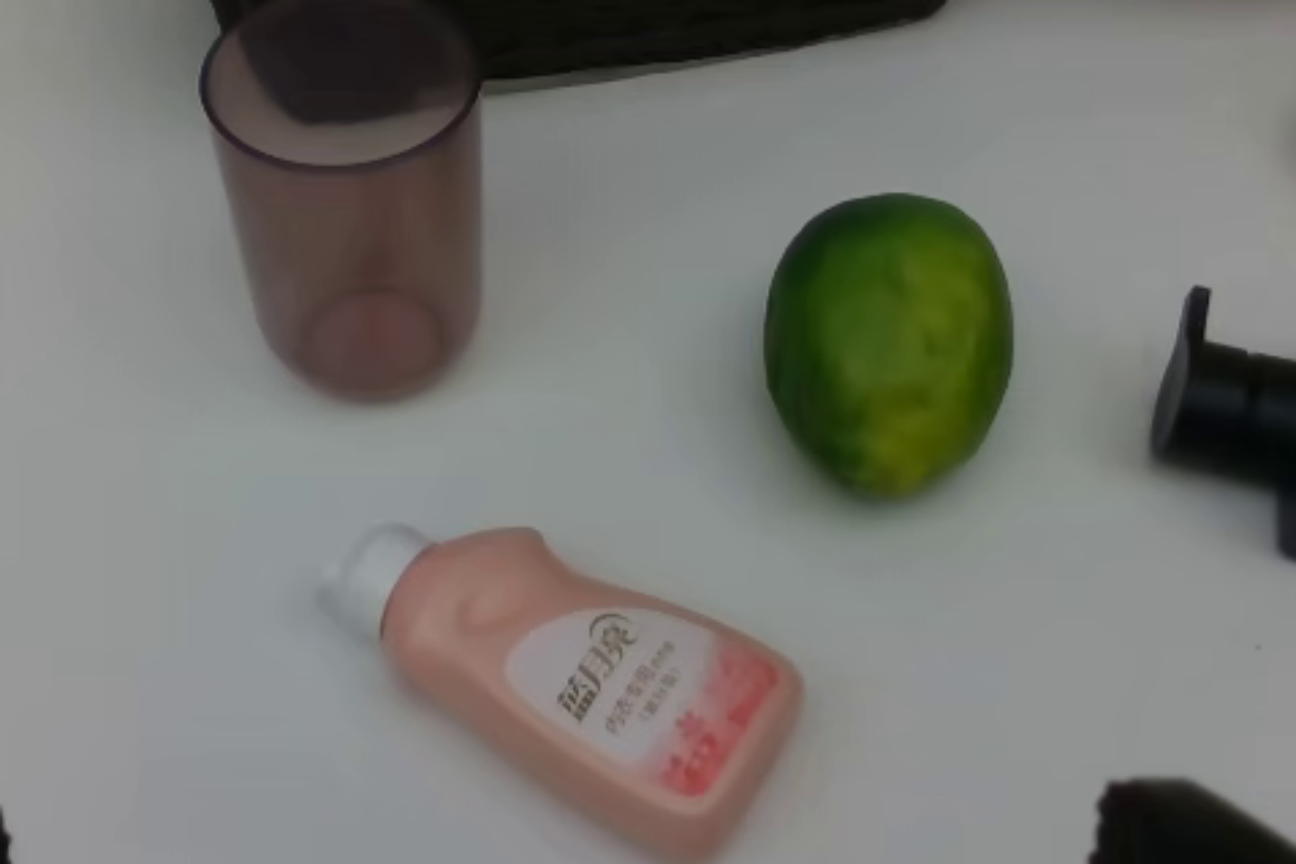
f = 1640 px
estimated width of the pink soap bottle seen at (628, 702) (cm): 4.6
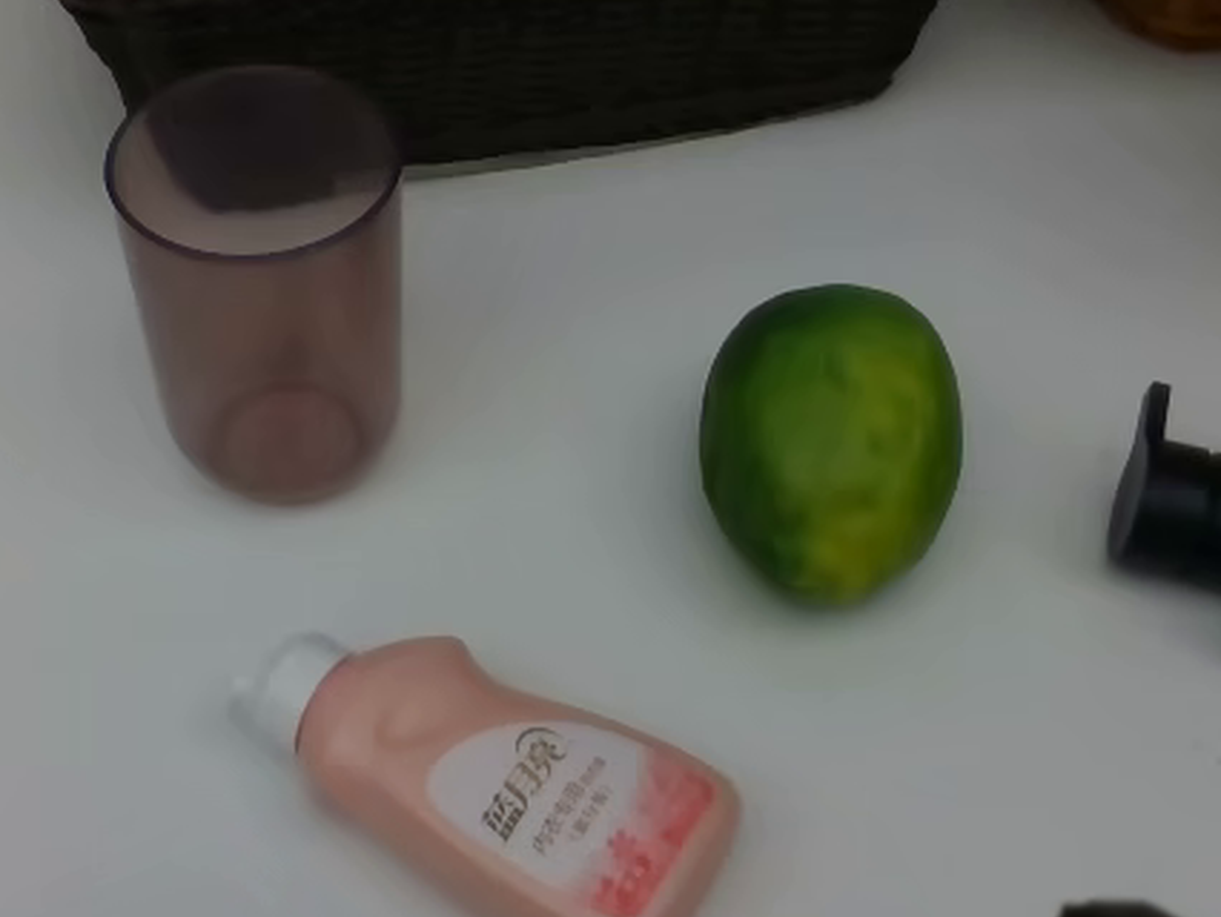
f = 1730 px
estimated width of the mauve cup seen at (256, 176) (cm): 6.3
